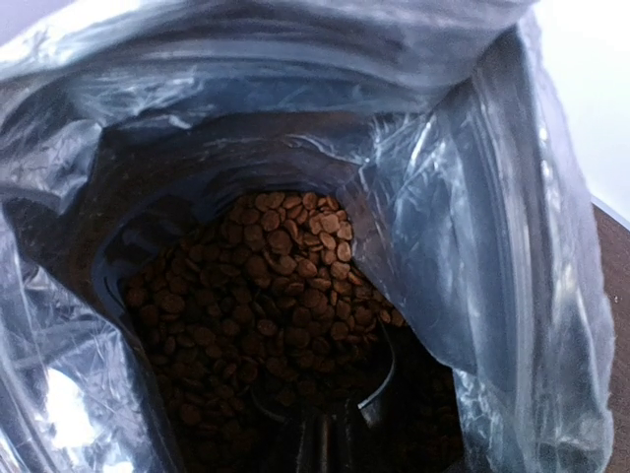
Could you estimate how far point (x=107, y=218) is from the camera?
Roughly 78 millimeters from the viewpoint.
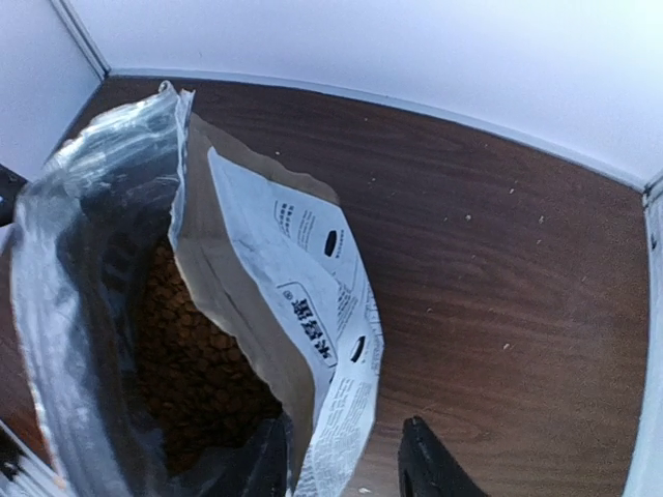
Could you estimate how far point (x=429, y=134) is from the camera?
Roughly 497 millimeters from the viewpoint.
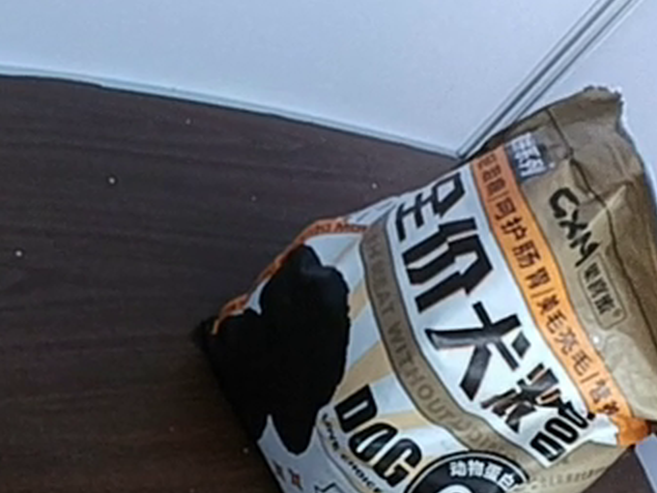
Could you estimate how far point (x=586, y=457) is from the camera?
Roughly 310 millimeters from the viewpoint.
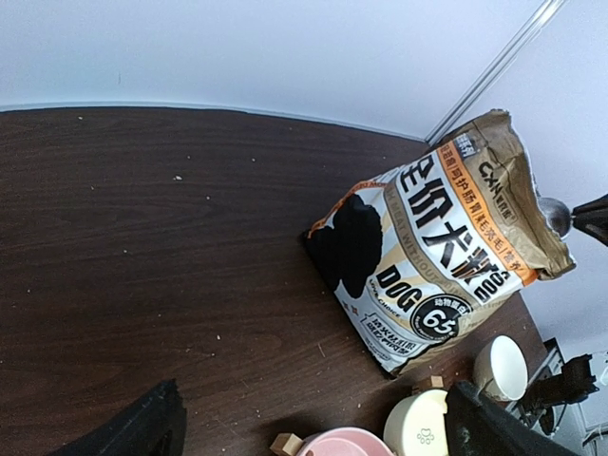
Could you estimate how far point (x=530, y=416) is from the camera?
Roughly 474 millimeters from the viewpoint.
